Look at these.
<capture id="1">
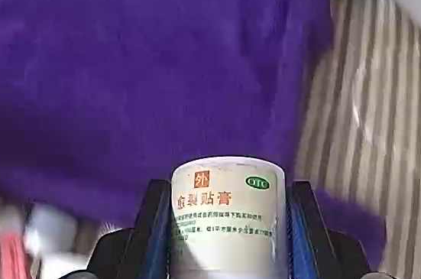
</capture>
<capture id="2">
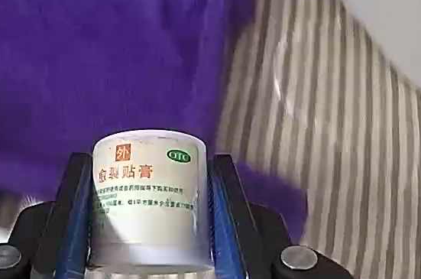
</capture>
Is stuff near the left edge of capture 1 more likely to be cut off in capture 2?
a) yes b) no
a
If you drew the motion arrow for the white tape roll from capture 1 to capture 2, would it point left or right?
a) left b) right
a
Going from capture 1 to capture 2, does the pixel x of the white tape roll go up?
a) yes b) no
b
